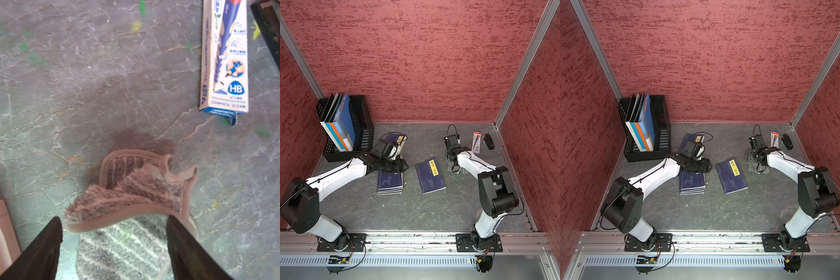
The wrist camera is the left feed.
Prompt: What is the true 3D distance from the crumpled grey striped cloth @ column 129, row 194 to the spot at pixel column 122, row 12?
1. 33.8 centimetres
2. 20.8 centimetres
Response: 2.

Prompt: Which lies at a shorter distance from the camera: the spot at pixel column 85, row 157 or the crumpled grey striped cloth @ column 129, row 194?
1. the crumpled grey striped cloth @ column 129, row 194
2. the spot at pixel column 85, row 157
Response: 1.

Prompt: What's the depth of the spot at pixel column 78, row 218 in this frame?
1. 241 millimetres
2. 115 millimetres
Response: 2.

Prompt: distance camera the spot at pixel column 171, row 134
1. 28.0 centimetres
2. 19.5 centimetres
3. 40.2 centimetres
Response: 2.

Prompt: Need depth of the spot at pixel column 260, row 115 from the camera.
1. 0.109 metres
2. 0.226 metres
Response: 2.

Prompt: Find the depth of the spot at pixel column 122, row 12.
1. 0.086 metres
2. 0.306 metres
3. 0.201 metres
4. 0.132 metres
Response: 3.

